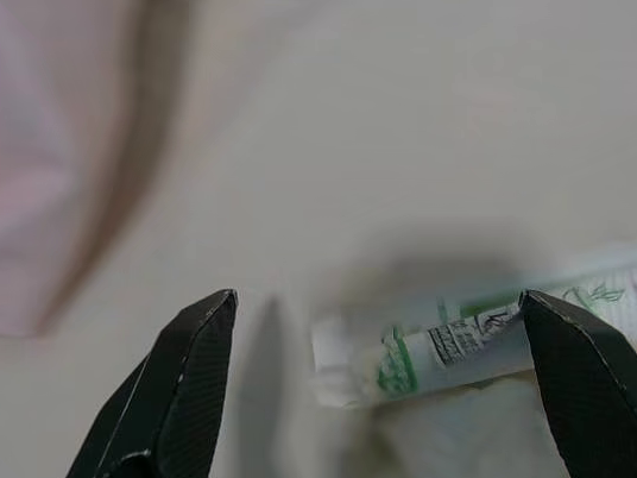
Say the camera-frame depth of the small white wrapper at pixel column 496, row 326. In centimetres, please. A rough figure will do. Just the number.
12
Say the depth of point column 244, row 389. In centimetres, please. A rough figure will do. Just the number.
13
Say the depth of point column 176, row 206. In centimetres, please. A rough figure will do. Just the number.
16
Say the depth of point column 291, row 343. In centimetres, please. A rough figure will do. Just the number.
14
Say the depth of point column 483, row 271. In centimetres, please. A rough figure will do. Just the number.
13
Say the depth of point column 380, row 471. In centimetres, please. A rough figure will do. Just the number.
12
